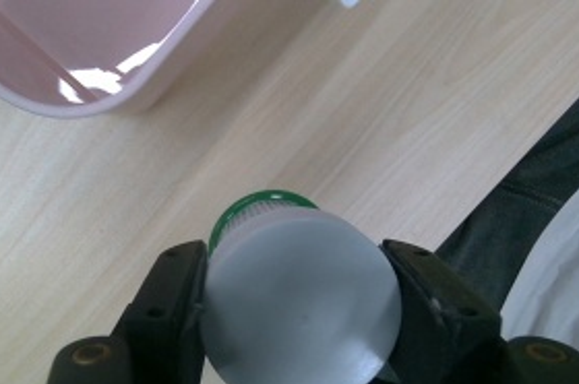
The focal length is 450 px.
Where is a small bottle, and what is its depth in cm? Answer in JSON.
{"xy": [302, 304], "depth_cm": 8.9}
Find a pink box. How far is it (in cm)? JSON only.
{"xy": [75, 56], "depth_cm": 22.0}
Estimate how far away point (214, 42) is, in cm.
22.8
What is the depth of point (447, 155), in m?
0.267
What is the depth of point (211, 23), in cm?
22.5
